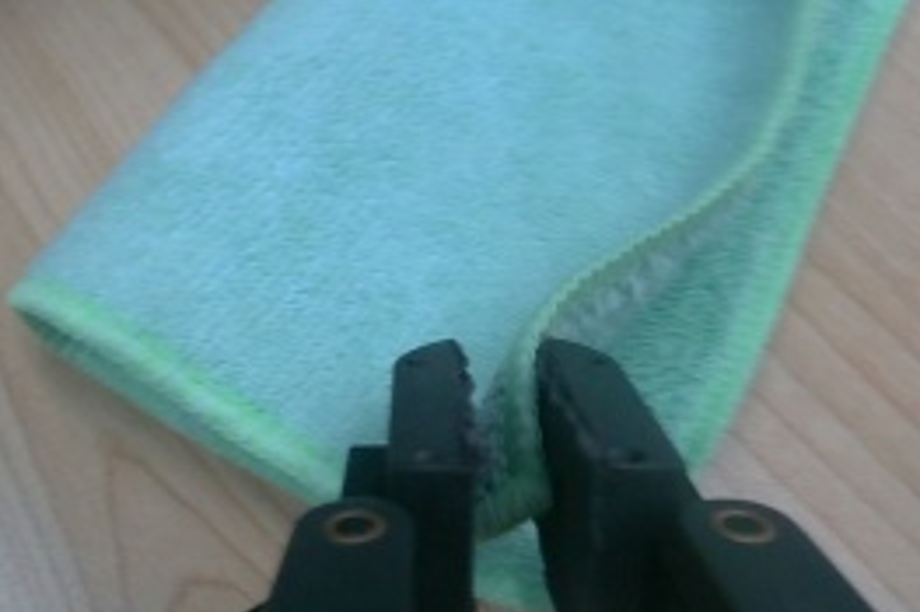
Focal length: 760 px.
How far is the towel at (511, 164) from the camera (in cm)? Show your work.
Physical span ≈ 12.8 cm
Opposite edges: (253, 25), (779, 309)
Span in pixels = sqrt((779 - 253)^2 + (309 - 25)^2) = 598 px
Depth = focal length * physical span / span in pixels = 760 * 12.8 / 598 = 16.3 cm
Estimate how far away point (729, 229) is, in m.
0.150
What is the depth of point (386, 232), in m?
0.147
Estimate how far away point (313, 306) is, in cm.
13.6
